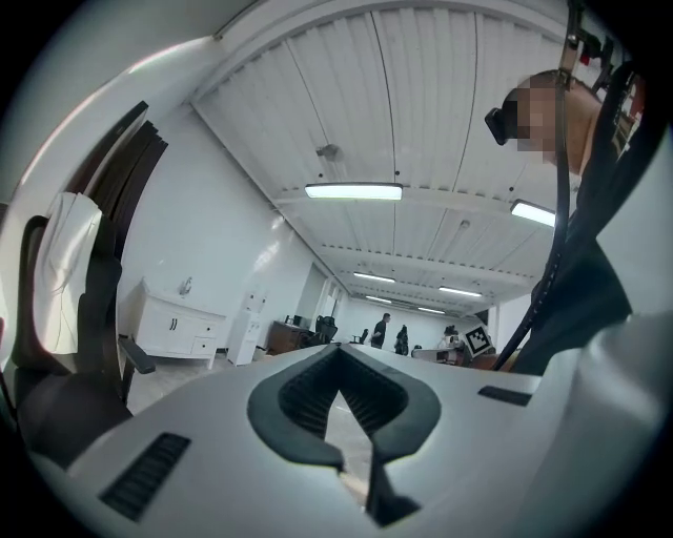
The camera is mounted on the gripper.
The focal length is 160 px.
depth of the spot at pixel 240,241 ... 232.9 centimeters.
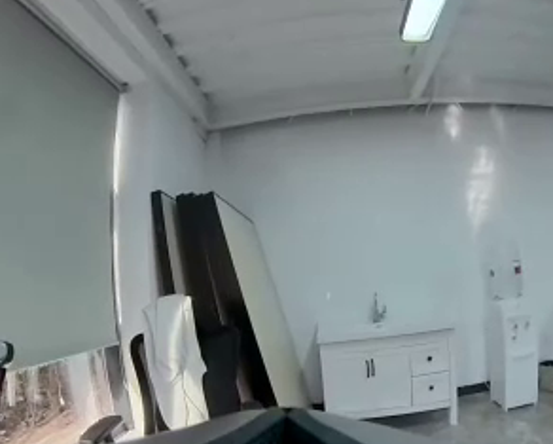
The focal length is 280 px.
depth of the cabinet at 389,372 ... 176.9 centimeters.
